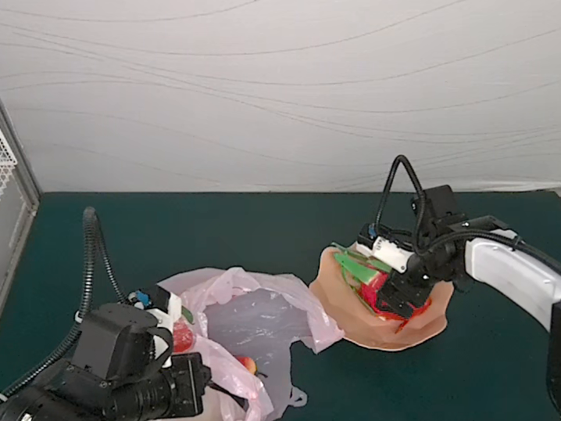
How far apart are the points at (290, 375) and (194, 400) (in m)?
0.362
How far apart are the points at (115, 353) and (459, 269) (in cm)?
44.6
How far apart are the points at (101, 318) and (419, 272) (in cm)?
51.2
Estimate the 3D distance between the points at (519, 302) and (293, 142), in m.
0.640
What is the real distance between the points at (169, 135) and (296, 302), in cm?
49.7
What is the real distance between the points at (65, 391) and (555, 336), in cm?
47.4
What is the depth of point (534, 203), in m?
1.259
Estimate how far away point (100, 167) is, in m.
1.234
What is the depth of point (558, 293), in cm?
58.6
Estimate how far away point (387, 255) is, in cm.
91.4
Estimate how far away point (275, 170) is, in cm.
131.1
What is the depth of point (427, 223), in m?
0.822
